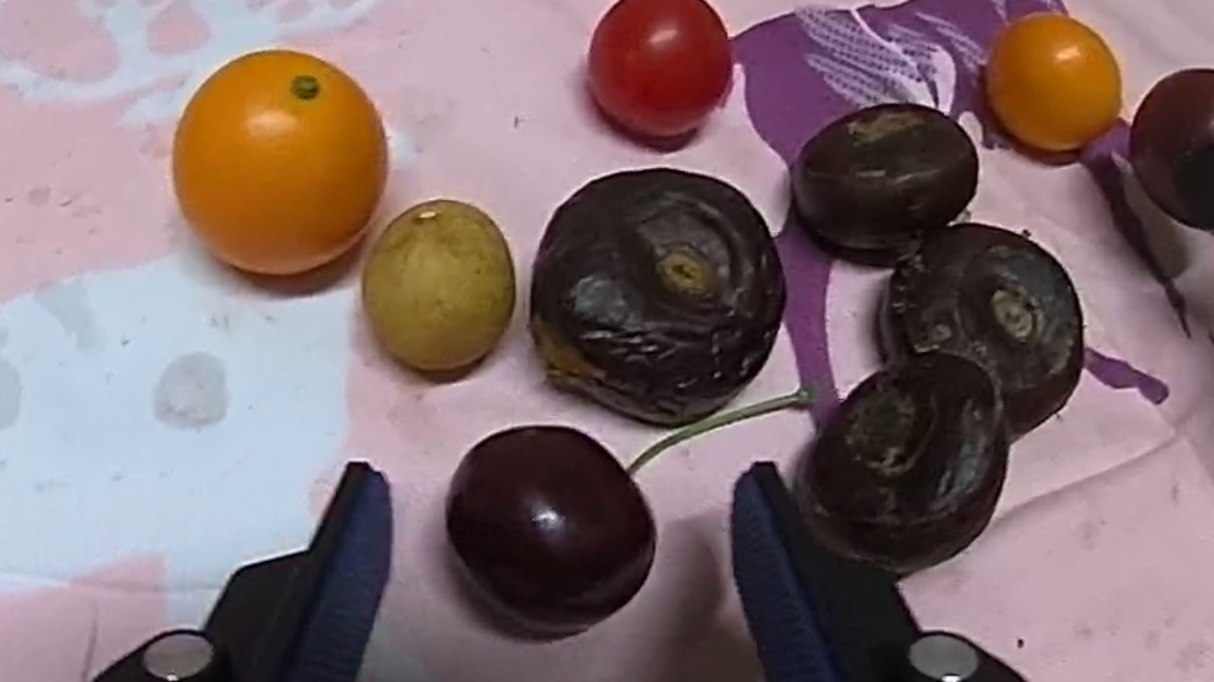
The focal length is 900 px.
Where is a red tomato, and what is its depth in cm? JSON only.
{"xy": [662, 53], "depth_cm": 17.3}
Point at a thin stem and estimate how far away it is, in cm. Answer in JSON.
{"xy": [792, 402], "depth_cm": 15.6}
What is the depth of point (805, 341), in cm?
16.5
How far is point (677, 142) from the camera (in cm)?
19.0
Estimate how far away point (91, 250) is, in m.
0.150
